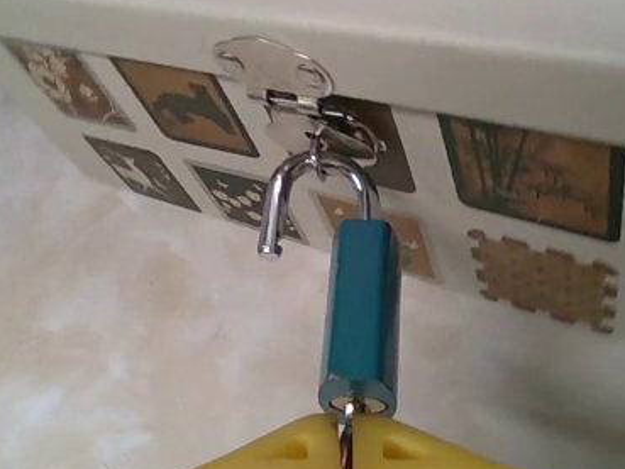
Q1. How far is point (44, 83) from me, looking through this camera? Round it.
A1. 17 centimeters

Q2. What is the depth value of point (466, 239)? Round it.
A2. 13 centimeters

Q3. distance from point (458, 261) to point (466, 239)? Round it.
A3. 1 centimeter

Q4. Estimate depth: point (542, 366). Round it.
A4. 14 centimeters

